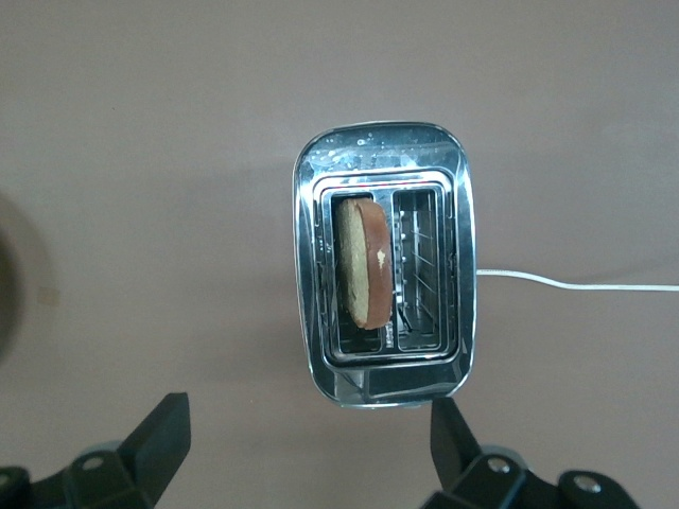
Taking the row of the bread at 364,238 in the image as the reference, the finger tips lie below it.
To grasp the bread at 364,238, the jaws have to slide right.
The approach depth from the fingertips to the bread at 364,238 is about 6.0 inches.
